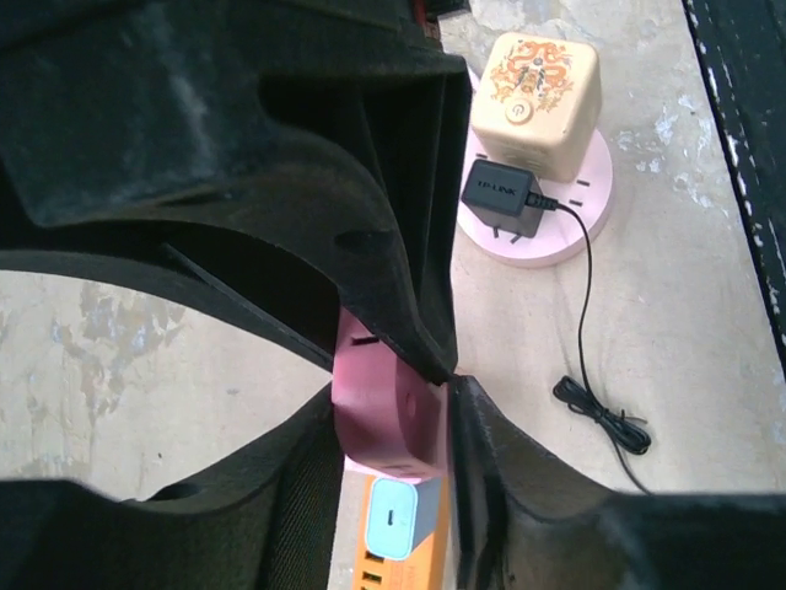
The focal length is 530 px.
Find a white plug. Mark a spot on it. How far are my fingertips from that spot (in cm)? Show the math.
Where the fingertips would meet: at (405, 386), depth ≈ 14.8 cm
White plug: at (539, 97), depth ≈ 26.8 cm
Ahead = object depth - fingertip depth = 26.8 - 14.8 = 12.0 cm
Right of the fingertips ≈ 6.2 cm
Down from the fingertips ≈ -12.7 cm
Distance = √(ahead² + right² + down²) = √(12.0² + 6.2² + (-12.7)²) = 18.5 cm
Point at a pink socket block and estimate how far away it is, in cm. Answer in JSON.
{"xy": [388, 405], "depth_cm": 12.1}
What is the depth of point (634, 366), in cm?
31.9
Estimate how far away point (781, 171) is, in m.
0.304
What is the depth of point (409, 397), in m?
0.128
